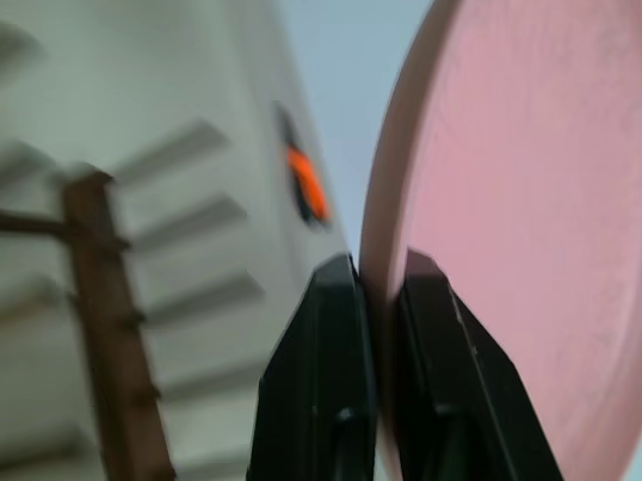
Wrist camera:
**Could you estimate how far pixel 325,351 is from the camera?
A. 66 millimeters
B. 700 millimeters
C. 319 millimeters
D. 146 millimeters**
A

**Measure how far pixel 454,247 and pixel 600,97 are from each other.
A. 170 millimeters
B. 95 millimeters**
B

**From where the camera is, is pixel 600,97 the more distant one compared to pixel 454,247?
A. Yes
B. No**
A

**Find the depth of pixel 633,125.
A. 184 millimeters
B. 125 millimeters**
A

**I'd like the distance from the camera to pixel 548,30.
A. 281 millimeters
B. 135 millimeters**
B

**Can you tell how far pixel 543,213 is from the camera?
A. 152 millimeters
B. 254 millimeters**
A

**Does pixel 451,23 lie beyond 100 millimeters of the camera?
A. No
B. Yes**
A

